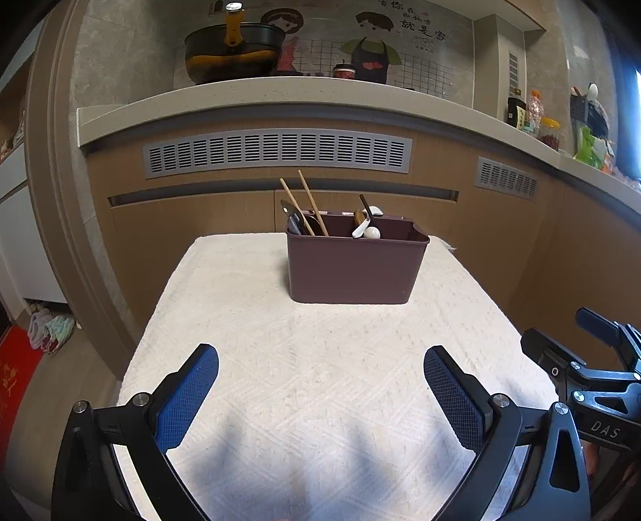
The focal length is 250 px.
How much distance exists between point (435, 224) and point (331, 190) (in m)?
0.28

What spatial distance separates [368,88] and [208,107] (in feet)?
1.00

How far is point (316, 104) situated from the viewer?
0.42 meters

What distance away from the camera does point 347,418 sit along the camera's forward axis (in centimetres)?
20.5

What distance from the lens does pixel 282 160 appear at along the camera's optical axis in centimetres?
47.8

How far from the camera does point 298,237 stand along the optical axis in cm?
29.9

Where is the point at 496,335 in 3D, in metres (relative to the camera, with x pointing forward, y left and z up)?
(0.298, -0.266, -0.109)

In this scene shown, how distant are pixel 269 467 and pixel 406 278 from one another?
0.28 metres

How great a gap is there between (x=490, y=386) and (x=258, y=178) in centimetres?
53.8

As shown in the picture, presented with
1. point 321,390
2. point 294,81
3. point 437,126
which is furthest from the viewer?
point 437,126

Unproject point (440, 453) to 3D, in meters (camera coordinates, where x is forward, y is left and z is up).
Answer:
(0.164, -0.114, -0.180)

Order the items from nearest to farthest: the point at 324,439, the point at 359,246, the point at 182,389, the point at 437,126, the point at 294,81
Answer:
the point at 182,389 < the point at 324,439 < the point at 359,246 < the point at 294,81 < the point at 437,126

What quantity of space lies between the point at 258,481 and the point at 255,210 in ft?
1.62

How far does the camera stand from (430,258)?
488 mm

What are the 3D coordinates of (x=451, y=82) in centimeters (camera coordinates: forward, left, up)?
(84.2, -61.4, 84.7)

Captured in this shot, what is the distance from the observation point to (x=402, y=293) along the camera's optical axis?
348 millimetres

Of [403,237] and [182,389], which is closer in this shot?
[182,389]

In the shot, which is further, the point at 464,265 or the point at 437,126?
the point at 464,265

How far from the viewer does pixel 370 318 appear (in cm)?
33.3

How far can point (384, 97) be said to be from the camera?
0.41 metres

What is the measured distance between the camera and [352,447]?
179 mm

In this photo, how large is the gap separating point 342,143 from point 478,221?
426mm
